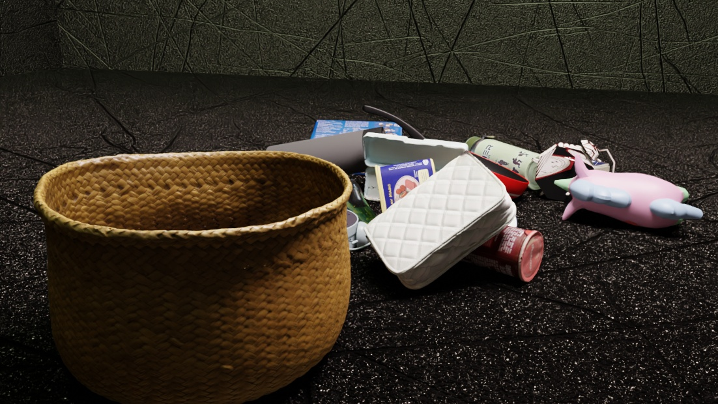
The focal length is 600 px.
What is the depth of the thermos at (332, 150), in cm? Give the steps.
Edge pixels: (266, 150), (383, 129)
Physical size across the view ≈ 23.7 cm
Apparent size = √((383 - 266)² + (150 - 129)²) = 119 px
Distance from the camera = focal length × physical size / apparent size = 600 × 23.7 / 119 = 119.5 cm
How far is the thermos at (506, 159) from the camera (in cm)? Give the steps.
Edge pixels: (465, 141), (539, 189)
Physical size across the view ≈ 19.6 cm
Apparent size = √((539 - 465)² + (189 - 141)²) = 88 px
Distance from the camera = focal length × physical size / apparent size = 600 × 19.6 / 88 = 133.6 cm
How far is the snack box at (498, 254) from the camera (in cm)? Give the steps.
Edge pixels: (468, 254), (534, 277)
Physical size across the view ≈ 9.9 cm
Apparent size = √((534 - 468)² + (277 - 254)²) = 70 px
Distance from the camera = focal length × physical size / apparent size = 600 × 9.9 / 70 = 84.9 cm
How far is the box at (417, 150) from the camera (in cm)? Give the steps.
Edge pixels: (364, 150), (468, 150)
Physical size across the view ≈ 19.1 cm
Apparent size = 468 - 364 = 104 px
Distance from the camera = focal length × physical size / apparent size = 600 × 19.1 / 104 = 110.2 cm
